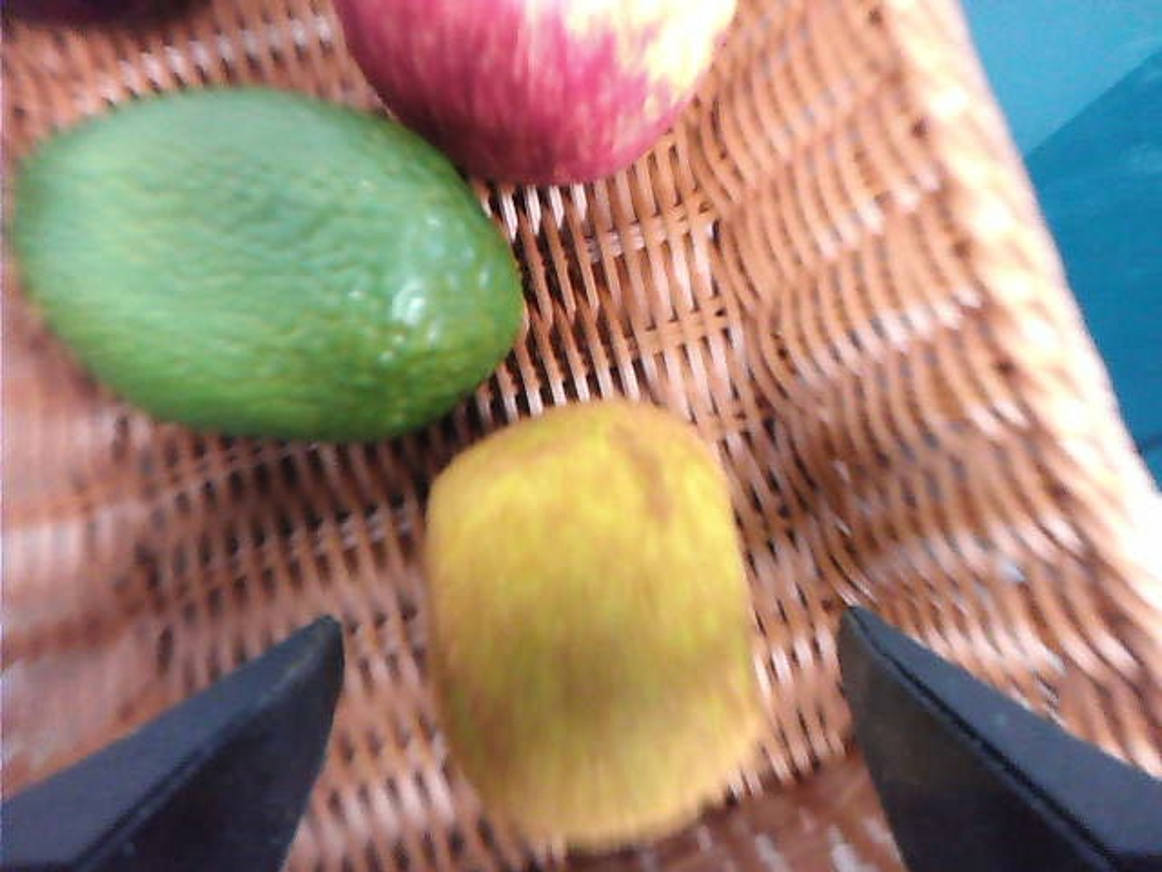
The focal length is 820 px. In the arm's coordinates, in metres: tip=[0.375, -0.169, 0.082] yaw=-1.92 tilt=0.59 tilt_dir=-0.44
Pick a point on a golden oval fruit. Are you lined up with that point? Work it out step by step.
Golden oval fruit: at (590, 627)
Going straight down, the gripper lands at: (601, 635)
Gap right in the picture ≈ -0.003 m
Gap up in the picture ≈ 0.001 m
Picture right, in the arm's axes = (cos(yaw), sin(yaw)) = (cos(-1.92), sin(-1.92)) = (-0.342, -0.940)
Picture up, in the arm's axes = (-sin(yaw), cos(yaw)) = (0.940, -0.342)
Move = gap right · picture right + gap up · picture up = -0.003 · (-0.342, -0.940) + 0.001 · (0.940, -0.342) = (0.002, 0.002) m
Target = tip + move = (0.375, -0.169) + (0.002, 0.002) = (0.377, -0.167) m
Distance to move = √(0.002² + 0.002²) = 0.003 m
Lined up (within 0.02 m)? 0.003 < 0.02, so yes
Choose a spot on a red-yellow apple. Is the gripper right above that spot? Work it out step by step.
Red-yellow apple: at (529, 75)
Going straight down, the gripper lands at: (601, 635)
Gap right in the picture ≈ -0.011 m
Gap up in the picture ≈ 0.084 m
Picture right, in the arm's axes = (cos(yaw), sin(yaw)) = (cos(-1.92), sin(-1.92)) = (-0.342, -0.940)
Picture up, in the arm's axes = (-sin(yaw), cos(yaw)) = (0.940, -0.342)
Move = gap right · picture right + gap up · picture up = -0.011 · (-0.342, -0.940) + 0.084 · (0.940, -0.342) = (0.083, -0.018) m
Target = tip + move = (0.375, -0.169) + (0.083, -0.018) = (0.458, -0.187) m
Distance to move = √(0.083² + (-0.018)²) = 0.085 m
Lined up (within 0.02 m)? 0.085 ≥ 0.02, so no
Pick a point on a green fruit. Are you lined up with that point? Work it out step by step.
Green fruit: at (264, 264)
Going straight down, the gripper lands at: (601, 635)
Gap right in the picture ≈ -0.051 m
Gap up in the picture ≈ 0.054 m
Picture right, in the arm's axes = (cos(yaw), sin(yaw)) = (cos(-1.92), sin(-1.92)) = (-0.342, -0.940)
Picture up, in the arm's axes = (-sin(yaw), cos(yaw)) = (0.940, -0.342)
Move = gap right · picture right + gap up · picture up = -0.051 · (-0.342, -0.940) + 0.054 · (0.940, -0.342) = (0.068, 0.029) m
Target = tip + move = (0.375, -0.169) + (0.068, 0.029) = (0.443, -0.140) m
Distance to move = √(0.068² + 0.029²) = 0.074 m
Lined up (within 0.02 m)? 0.074 ≥ 0.02, so no
